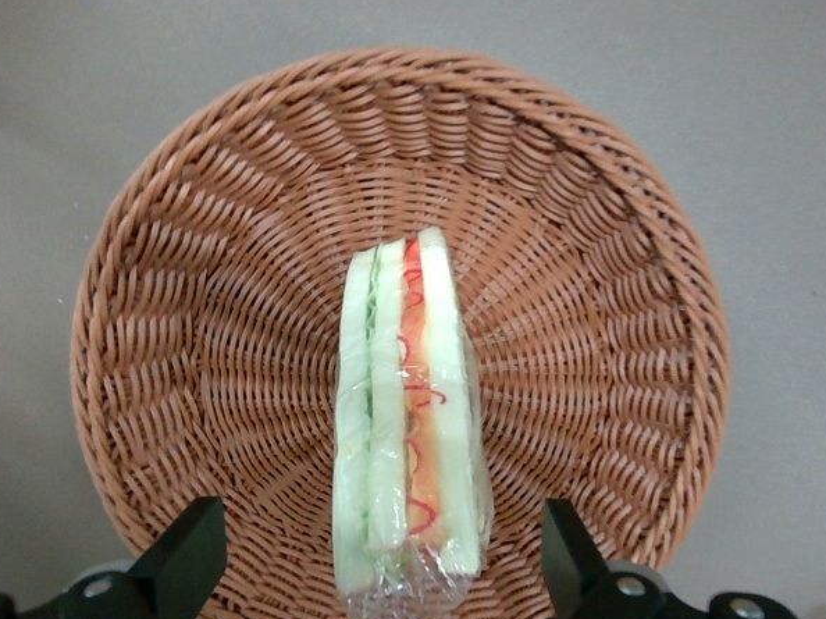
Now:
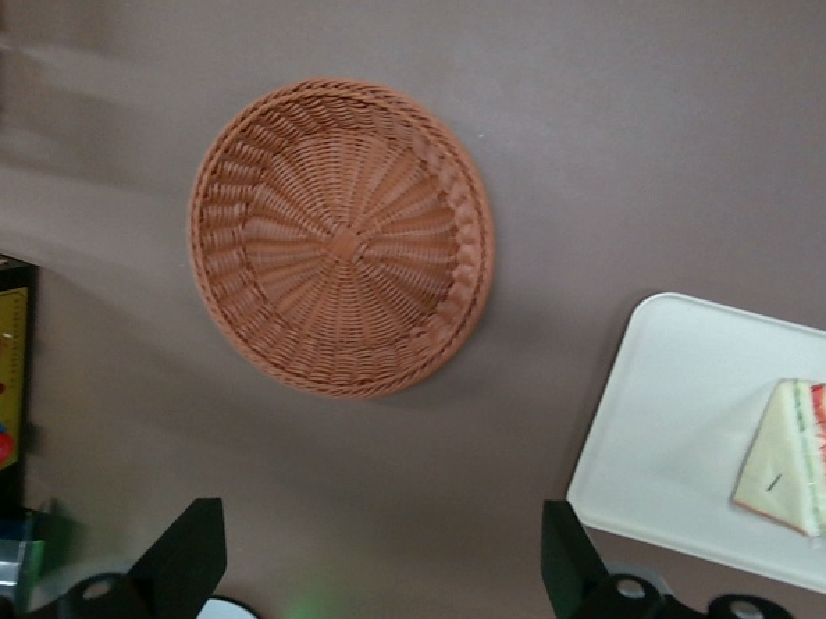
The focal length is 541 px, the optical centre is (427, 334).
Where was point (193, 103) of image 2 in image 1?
[194, 18]
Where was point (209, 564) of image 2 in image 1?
on the gripper
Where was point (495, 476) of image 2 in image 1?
out of view
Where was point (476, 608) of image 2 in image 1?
out of view
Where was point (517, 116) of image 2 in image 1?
[768, 262]
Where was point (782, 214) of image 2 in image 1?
out of view
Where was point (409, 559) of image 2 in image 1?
out of view
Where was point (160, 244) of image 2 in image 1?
[28, 247]
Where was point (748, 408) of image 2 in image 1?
out of view
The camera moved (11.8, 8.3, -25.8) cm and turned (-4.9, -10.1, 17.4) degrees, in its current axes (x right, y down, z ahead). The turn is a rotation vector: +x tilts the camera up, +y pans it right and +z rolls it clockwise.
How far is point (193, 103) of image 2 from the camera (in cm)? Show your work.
Same point in image 1: (194, 18)
Lens distortion: small
Without the rotation = (194, 18) rotated by (4.9, 10.1, -17.4) degrees = (204, 49)
Parallax in y = 49 - 103 = -54 px
Pixels from centre = 49 - 334 = -285 px
Depth = (focal length · move down - pixels from centre · move ahead) / parallax = (541 · 8.3 - (-285) · (-25.8)) / (-54) = (4490.3 - 7353) / (-54) = -2862.7 / (-54) = 53.0 cm
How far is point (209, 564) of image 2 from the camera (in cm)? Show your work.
Same point in image 1: it moves with the camera, so can't triangulate
Depth ≈ 13.9 cm
